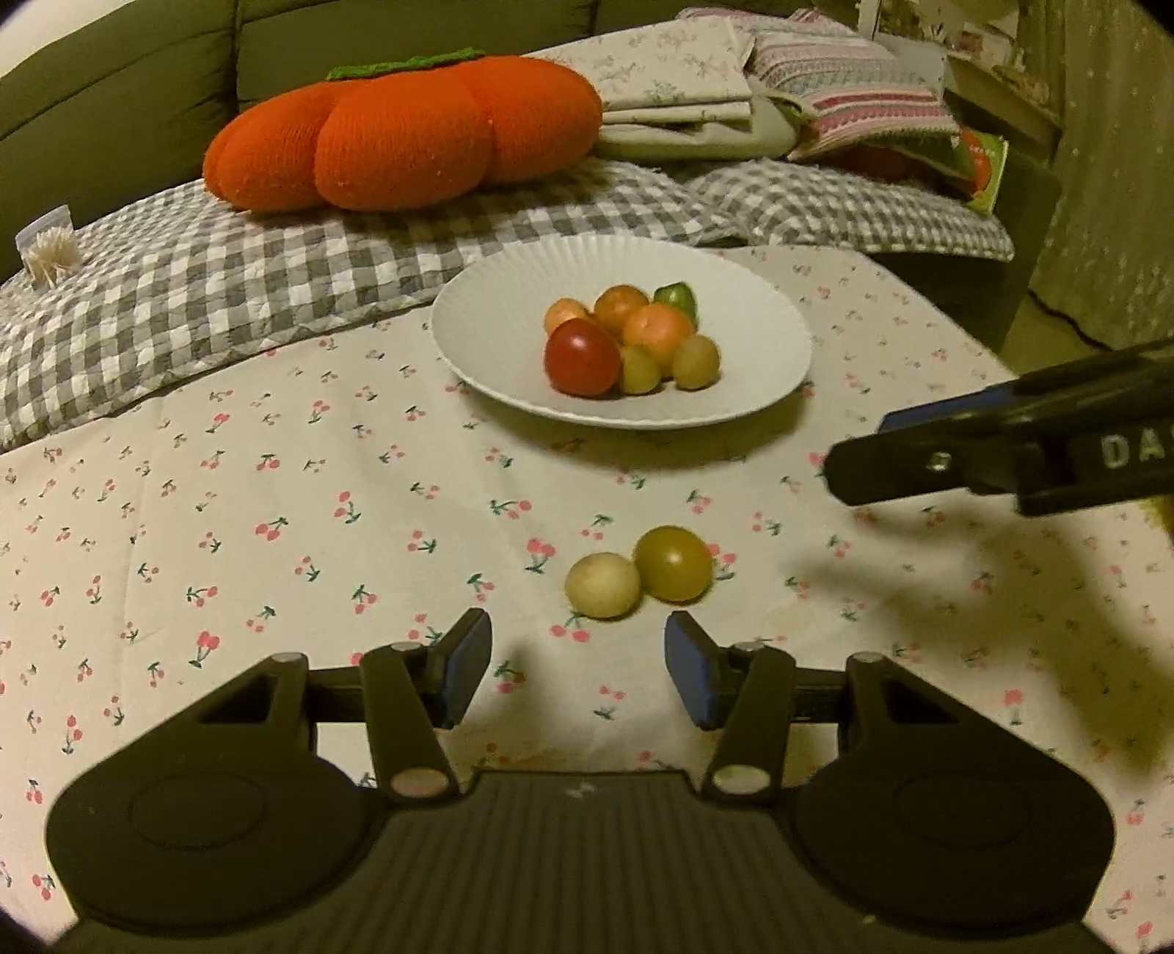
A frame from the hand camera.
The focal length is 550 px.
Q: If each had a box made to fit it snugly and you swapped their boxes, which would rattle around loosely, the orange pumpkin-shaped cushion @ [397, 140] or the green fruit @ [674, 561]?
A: the green fruit
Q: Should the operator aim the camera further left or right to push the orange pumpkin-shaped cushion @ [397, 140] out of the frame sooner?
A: right
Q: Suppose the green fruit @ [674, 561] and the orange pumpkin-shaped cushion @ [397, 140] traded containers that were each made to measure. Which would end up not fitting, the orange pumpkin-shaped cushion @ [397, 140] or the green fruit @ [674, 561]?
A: the orange pumpkin-shaped cushion
